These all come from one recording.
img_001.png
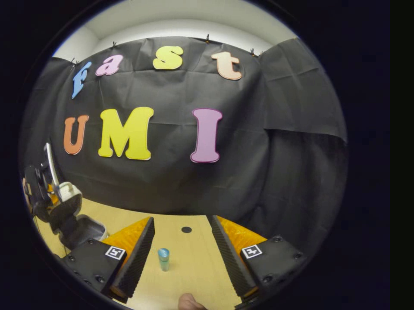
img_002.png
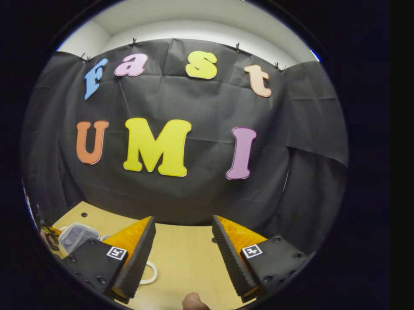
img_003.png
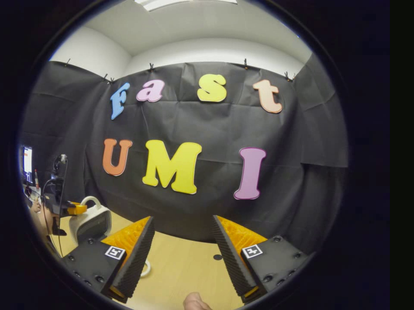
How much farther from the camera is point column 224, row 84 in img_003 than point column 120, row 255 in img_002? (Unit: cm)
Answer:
77.1 cm
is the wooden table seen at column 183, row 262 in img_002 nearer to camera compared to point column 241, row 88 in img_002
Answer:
yes
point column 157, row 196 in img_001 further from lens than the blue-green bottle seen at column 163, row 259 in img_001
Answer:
yes
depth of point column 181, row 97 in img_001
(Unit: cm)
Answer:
71.9 cm
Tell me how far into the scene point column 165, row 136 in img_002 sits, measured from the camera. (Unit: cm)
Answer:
69.3 cm
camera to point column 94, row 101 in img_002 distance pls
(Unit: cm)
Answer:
62.6 cm
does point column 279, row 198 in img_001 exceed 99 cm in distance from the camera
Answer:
no
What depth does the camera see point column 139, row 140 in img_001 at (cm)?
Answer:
68.8 cm
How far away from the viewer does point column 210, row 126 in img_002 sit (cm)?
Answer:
72.7 cm
